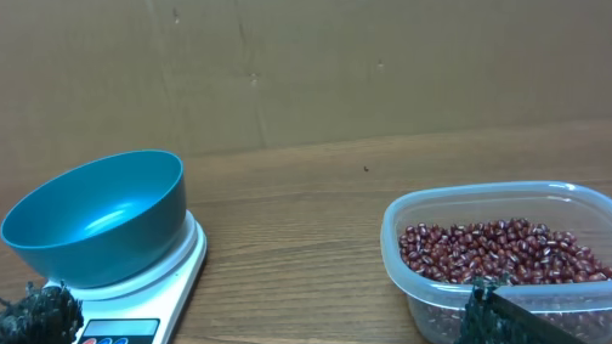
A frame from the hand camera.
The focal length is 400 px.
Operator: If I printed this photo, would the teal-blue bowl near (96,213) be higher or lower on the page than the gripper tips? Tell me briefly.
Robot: In the photo, the teal-blue bowl near (96,213) appears higher than the gripper tips.
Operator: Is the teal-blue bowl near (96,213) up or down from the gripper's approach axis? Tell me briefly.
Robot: Go down.
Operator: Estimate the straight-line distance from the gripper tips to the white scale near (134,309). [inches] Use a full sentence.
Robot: The white scale near (134,309) is located 11.1 inches from the end effector's fingertips.
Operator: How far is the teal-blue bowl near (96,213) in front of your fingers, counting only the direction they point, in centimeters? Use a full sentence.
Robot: In the pointing direction, the distance still to close between the jaws and the teal-blue bowl near (96,213) is 30.0 centimeters.
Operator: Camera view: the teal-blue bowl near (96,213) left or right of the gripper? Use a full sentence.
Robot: The side of the gripper that the teal-blue bowl near (96,213) is on is the left.
